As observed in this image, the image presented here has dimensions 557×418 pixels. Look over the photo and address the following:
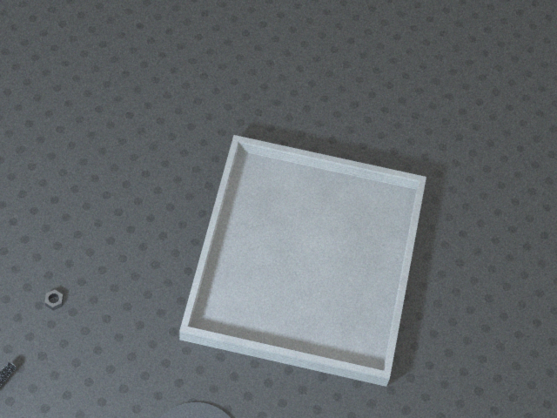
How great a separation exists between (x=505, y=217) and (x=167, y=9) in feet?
1.43

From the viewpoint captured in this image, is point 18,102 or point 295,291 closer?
point 295,291

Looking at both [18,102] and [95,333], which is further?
[18,102]

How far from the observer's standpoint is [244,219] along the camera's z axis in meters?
1.25

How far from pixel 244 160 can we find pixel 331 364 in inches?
9.65

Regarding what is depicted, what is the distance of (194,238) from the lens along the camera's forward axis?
1.24 m

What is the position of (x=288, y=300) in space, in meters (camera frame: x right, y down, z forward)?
(0.010, 0.090, 1.208)

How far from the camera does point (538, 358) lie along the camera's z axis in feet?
3.93

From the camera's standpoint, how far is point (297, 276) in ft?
4.01

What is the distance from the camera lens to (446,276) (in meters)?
1.24

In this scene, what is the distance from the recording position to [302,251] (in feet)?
4.05

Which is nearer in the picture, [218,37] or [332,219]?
[332,219]

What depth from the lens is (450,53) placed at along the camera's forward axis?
1.37 metres

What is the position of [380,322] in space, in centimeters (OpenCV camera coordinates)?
(9.9, 11.0, 120.3)

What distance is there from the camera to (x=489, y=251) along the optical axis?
4.108ft

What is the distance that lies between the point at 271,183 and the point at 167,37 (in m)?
0.21

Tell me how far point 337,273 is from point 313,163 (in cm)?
12.3

